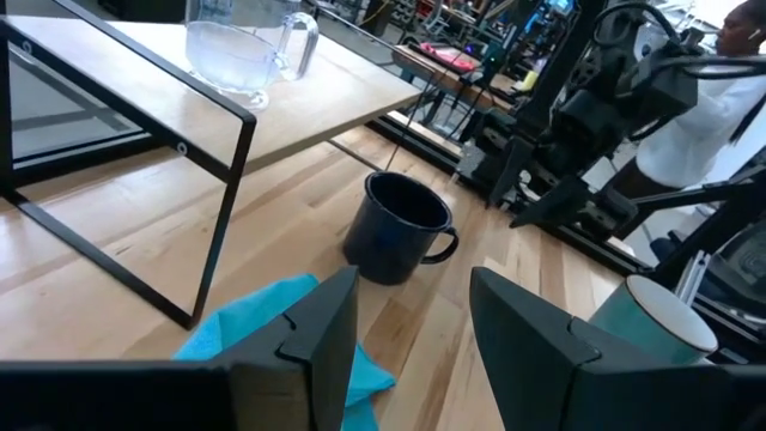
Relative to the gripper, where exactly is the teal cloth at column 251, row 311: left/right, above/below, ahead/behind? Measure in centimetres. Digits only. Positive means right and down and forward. -11.8, +12.0, +16.9
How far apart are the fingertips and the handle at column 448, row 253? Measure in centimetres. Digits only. 36.4
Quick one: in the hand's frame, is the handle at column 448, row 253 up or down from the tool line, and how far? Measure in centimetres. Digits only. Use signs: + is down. +14.3
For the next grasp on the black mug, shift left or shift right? left
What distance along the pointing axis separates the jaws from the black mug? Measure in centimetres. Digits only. 26.7
